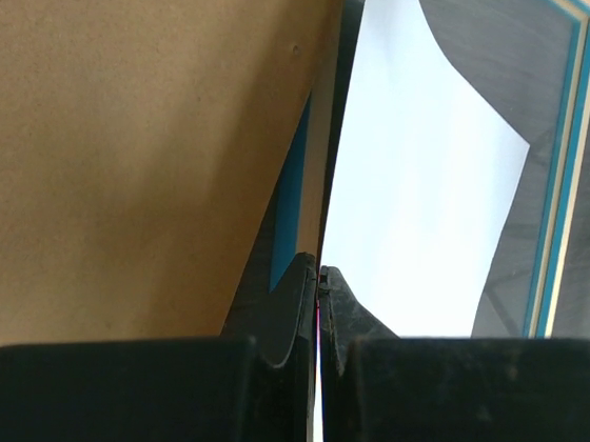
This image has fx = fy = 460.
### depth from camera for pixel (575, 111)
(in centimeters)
Pixel (575, 111) sits about 41.0 cm away.

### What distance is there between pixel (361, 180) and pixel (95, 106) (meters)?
I'd say 0.138 m.

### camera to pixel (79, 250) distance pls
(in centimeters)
It's about 16.1 cm away.

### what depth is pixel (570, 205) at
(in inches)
It's 16.6 in away.

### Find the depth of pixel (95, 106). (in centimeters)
Pixel (95, 106) sits about 15.1 cm away.

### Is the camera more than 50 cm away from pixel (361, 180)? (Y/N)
N

